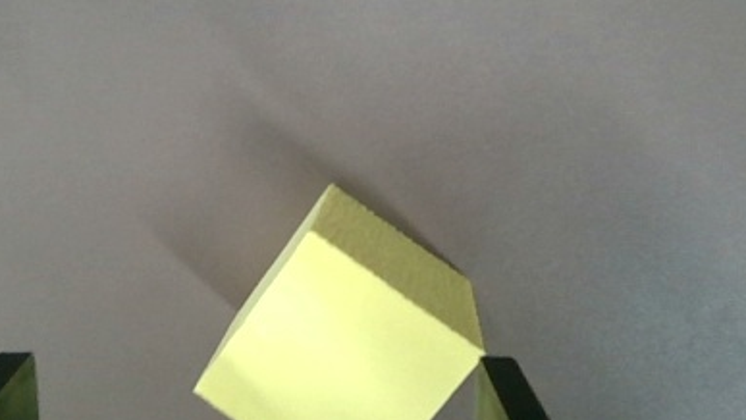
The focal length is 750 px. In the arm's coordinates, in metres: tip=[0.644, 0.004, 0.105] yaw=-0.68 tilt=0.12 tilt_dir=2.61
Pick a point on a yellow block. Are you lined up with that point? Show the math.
Yellow block: at (346, 368)
Where the gripper would land: (288, 314)
Offset right in the image ~ 0.015 m
Offset up in the image ~ -0.016 m
Image right, in the arm's axes = (cos(yaw), sin(yaw)) = (cos(-0.68), sin(-0.68)) = (0.778, -0.629)
Image up, in the arm's axes = (-sin(yaw), cos(yaw)) = (0.629, 0.778)
Move = offset right * image right + offset up * image up = 0.015 * (0.778, -0.629) + (-0.016) * (0.629, 0.778) = (0.002, -0.022) m
Target = tip + move = (0.644, 0.004) + (0.002, -0.022) = (0.646, -0.018) m
Distance to move = sqrt(0.002**2 + (-0.022)**2) = 0.022 m
Lined up (within 0.02 m)? 0.022 >= 0.02, so no
